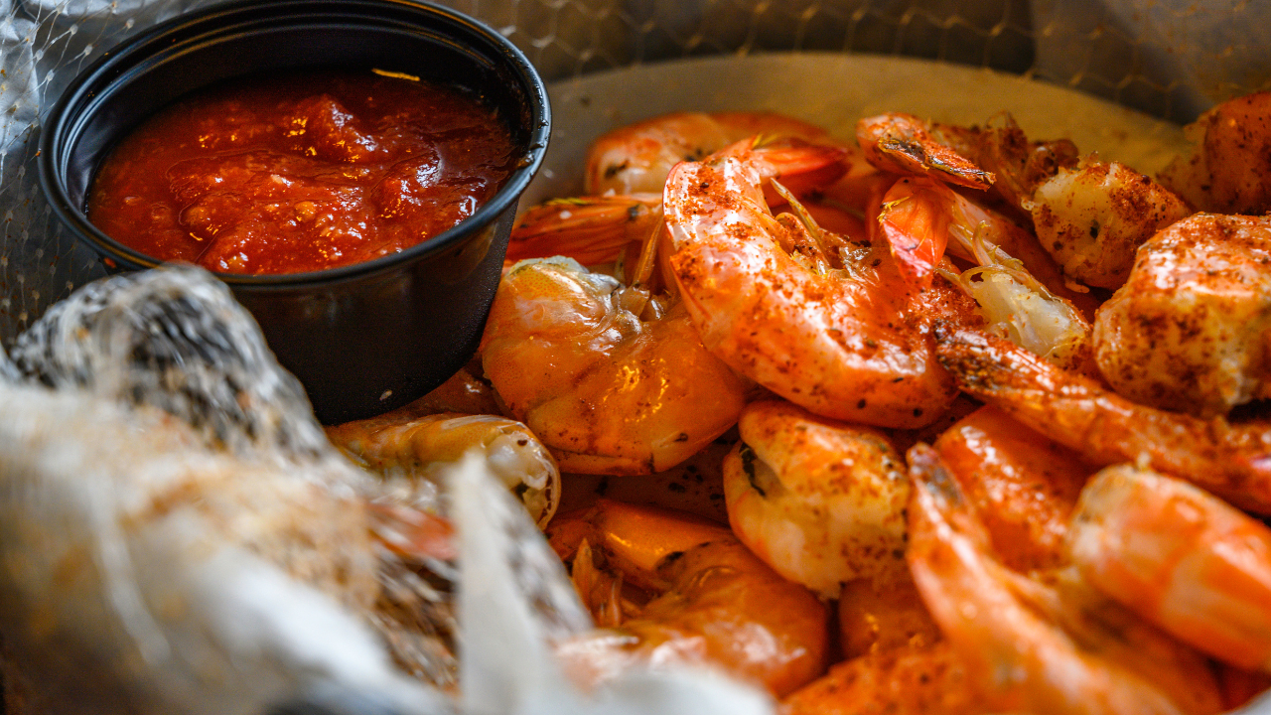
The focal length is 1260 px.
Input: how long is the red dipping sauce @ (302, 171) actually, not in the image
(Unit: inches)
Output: At full length, the red dipping sauce @ (302, 171) measures close to 2.3 inches.
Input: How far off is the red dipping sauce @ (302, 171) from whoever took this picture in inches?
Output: Measured from the camera, the red dipping sauce @ (302, 171) is 6.7 inches away.
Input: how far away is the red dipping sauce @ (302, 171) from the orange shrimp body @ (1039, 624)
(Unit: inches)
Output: The red dipping sauce @ (302, 171) lies at a distance from the orange shrimp body @ (1039, 624) of about 4.3 inches.
